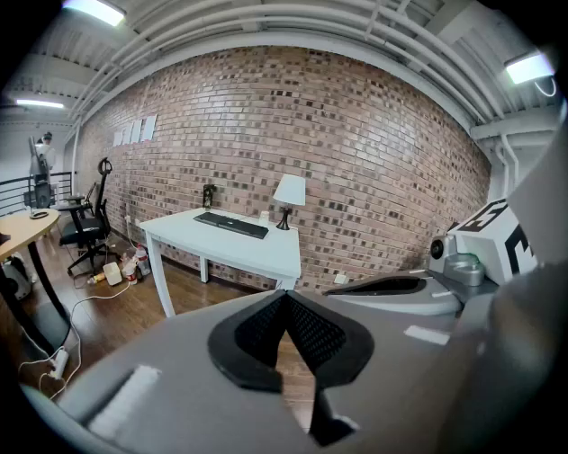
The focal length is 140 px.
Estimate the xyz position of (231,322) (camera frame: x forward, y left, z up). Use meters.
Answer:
(0.062, 0.028, -0.052)

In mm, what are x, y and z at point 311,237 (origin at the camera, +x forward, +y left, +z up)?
(1064, -214, -86)

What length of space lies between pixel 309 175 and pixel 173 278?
1618 mm

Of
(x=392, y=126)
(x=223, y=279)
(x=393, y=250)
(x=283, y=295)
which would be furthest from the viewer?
(x=223, y=279)

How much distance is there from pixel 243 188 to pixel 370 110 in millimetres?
1215

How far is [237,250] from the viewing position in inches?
20.59

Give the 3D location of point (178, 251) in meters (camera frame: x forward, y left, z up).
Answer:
(1.233, 1.123, -0.262)

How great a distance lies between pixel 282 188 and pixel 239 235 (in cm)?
38.6

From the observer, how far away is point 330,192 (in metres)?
0.97

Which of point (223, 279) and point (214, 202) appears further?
point (223, 279)

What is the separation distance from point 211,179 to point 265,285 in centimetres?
106.4

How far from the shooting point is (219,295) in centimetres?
113.5

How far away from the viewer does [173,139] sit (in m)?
0.92

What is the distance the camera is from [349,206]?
981 millimetres

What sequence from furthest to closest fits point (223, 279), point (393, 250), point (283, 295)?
point (223, 279), point (393, 250), point (283, 295)

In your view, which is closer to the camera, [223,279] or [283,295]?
[283,295]

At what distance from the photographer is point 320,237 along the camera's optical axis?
1.06 metres

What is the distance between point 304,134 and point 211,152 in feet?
2.44

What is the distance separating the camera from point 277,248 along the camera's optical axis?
62.5cm

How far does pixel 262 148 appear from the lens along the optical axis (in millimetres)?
922

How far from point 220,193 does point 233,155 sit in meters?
0.32

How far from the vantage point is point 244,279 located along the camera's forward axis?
1234mm

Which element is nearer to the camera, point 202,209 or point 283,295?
point 283,295
